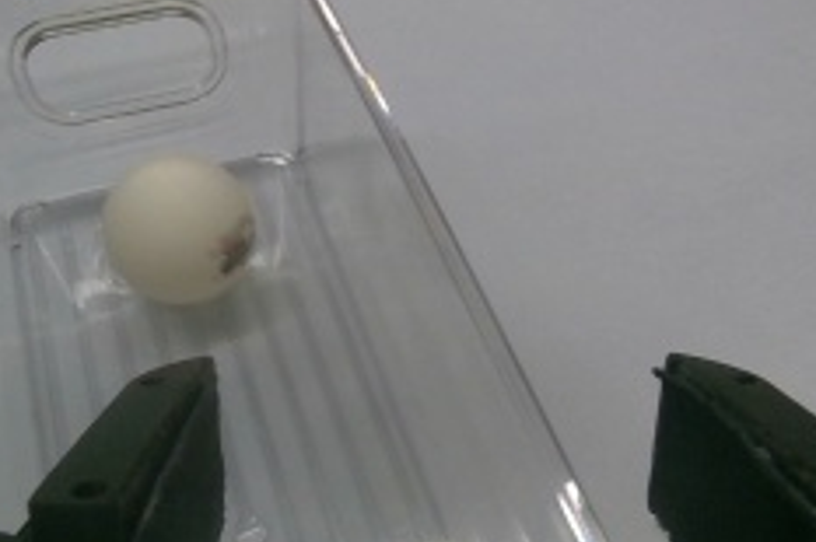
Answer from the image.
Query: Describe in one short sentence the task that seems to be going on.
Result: The gripper seems to be picking a ball out of a clear container or placing it there.
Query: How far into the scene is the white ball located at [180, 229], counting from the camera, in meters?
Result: 0.197 m
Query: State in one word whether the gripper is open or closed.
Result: Open
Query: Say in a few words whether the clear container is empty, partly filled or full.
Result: Partly filled, mostly empty
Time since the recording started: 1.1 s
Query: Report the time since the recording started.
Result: 1.1 s
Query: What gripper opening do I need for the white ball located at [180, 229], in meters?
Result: 0.041 m
